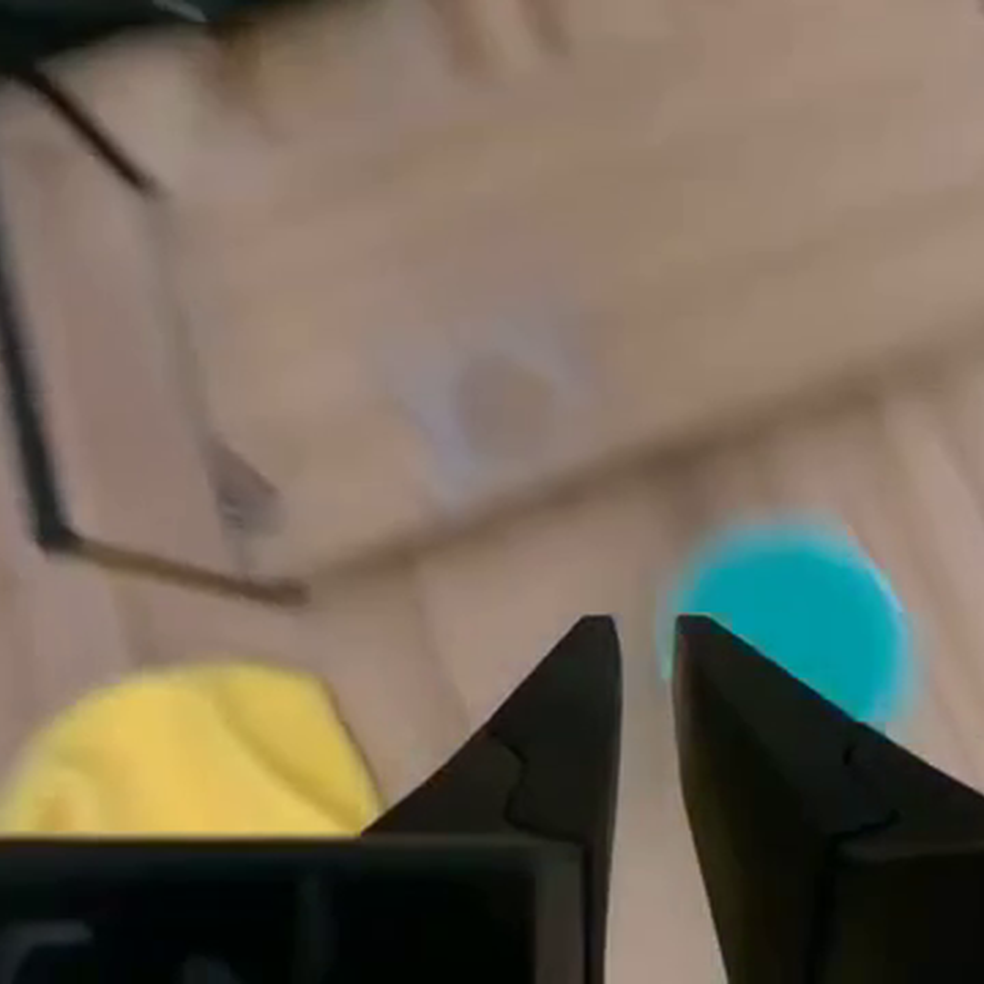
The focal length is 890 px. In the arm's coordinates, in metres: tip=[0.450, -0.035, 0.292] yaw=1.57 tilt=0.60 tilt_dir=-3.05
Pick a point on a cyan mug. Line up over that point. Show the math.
Cyan mug: at (791, 621)
Where the gripper would land: (639, 693)
Gap right in the picture ~ 0.054 m
Gap up in the picture ~ 0.023 m
Picture right, in the arm's axes = (cos(yaw), sin(yaw)) = (cos(1.57), sin(1.57)) = (0.001, 1.000)
Picture up, in the arm's axes = (-sin(yaw), cos(yaw)) = (-1.000, 0.001)
Move = gap right * picture right + gap up * picture up = 0.054 * (0.001, 1.000) + 0.023 * (-1.000, 0.001) = (-0.023, 0.054) m
Target = tip + move = (0.450, -0.035) + (-0.023, 0.054) = (0.427, 0.019) m
Distance to move = sqrt((-0.023)**2 + 0.054**2) = 0.059 m
Lined up before the move (within 0.02 m)? 0.059 >= 0.02, so no
